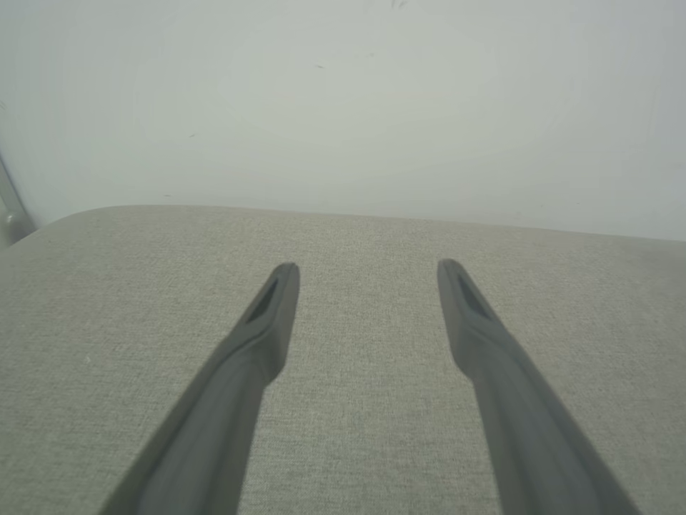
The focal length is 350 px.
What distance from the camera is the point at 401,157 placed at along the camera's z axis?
586 millimetres

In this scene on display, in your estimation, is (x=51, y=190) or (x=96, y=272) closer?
(x=96, y=272)

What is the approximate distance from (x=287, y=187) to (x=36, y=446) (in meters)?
0.49

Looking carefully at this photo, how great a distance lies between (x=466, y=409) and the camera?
0.22 metres

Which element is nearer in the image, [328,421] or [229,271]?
[328,421]

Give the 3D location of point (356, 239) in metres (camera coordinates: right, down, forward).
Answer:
(0.016, -0.022, 0.401)

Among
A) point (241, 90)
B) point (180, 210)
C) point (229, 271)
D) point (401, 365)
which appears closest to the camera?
point (401, 365)

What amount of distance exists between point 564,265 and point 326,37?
0.45 m

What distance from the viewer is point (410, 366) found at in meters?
0.25

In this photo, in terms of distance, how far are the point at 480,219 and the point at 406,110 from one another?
0.24 m

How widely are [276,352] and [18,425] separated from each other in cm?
22.8

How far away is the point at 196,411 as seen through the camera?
6.6cm

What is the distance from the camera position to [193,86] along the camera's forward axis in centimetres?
55.8

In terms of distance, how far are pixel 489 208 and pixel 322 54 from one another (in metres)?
0.38

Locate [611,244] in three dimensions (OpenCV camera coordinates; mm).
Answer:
(341, -16, 406)

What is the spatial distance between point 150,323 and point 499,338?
0.912 feet

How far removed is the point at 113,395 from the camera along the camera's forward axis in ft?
0.76

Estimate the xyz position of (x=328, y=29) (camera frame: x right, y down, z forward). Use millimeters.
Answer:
(-21, -330, 497)

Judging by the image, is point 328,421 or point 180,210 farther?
point 180,210

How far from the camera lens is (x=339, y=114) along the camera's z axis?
22.03 inches

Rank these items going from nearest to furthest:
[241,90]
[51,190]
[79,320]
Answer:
[79,320], [241,90], [51,190]

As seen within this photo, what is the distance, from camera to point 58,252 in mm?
377

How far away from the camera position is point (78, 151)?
637 millimetres
